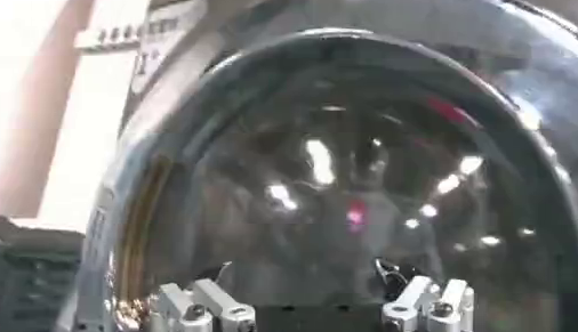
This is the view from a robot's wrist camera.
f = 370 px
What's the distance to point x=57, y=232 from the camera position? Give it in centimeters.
147.3 cm
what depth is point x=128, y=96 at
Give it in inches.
19.9 in
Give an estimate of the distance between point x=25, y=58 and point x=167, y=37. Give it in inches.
53.2 in
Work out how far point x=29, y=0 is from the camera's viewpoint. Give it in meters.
1.404 m
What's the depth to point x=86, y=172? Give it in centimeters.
182.6 cm
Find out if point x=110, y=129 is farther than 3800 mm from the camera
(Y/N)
N
